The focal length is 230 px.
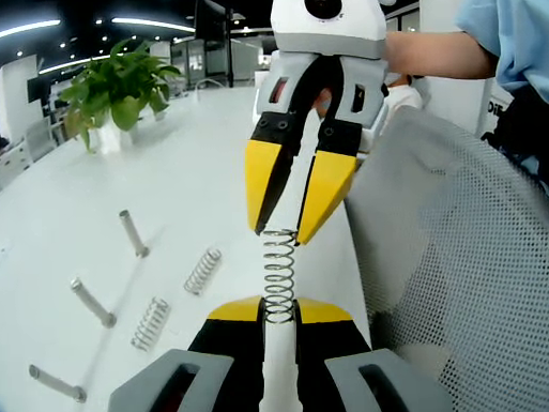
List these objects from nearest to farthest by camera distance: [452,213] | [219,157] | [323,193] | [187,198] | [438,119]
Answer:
[323,193], [452,213], [438,119], [187,198], [219,157]

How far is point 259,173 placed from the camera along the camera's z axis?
0.397 ft

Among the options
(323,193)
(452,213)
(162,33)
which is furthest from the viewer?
(162,33)

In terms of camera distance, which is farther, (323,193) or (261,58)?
(261,58)

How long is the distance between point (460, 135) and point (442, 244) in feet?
0.37

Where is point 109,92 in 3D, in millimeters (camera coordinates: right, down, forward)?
(-397, -270, 386)

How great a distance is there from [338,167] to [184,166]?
1.217ft

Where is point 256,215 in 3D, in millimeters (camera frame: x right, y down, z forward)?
(-9, 5, 117)

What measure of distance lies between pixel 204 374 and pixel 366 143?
129 mm

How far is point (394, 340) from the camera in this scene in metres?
0.16

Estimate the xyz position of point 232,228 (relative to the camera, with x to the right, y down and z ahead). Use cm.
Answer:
(-5.0, 2.7, 26.8)

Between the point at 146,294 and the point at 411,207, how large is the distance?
28.2 cm

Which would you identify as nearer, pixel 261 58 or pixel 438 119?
pixel 438 119

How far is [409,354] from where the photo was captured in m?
0.14

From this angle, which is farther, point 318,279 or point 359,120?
point 318,279

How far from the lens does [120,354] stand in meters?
0.13

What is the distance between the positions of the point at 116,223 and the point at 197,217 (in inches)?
5.13

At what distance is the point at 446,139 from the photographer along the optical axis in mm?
178

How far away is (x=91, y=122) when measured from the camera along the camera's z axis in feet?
1.41

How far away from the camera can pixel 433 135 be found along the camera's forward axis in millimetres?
194

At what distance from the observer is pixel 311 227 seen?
108 mm

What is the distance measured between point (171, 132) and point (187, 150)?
20.6 cm

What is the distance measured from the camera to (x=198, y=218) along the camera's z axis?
28.3cm
